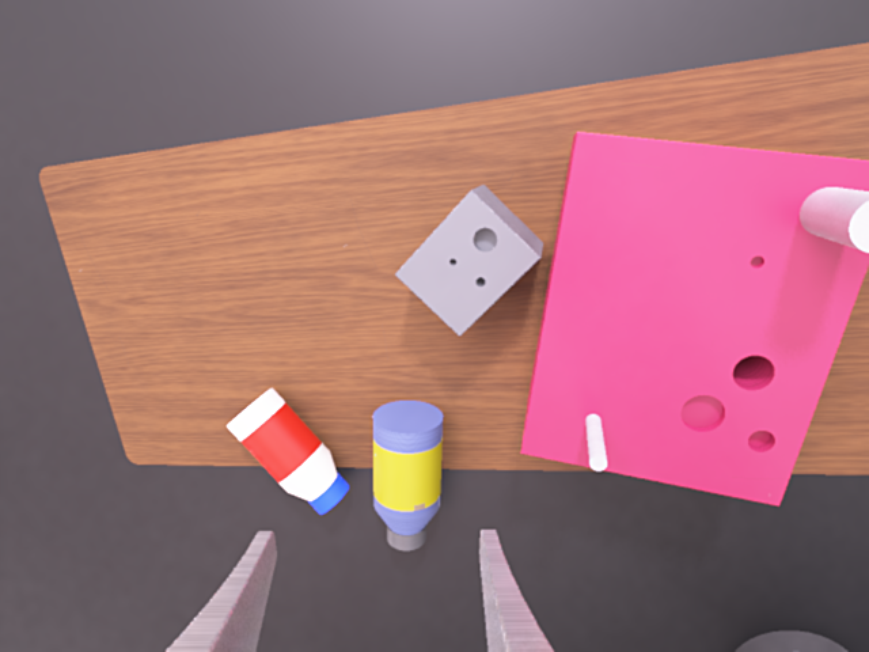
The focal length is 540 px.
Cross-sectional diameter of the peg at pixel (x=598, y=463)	0.3 inches
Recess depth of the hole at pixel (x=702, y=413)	0.2 inches
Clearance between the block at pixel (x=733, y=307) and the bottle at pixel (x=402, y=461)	2.3 inches
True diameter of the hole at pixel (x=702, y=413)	0.8 inches
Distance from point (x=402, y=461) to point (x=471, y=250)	5.9 inches
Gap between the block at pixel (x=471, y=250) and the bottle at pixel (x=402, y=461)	2.9 inches
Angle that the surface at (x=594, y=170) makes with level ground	0°
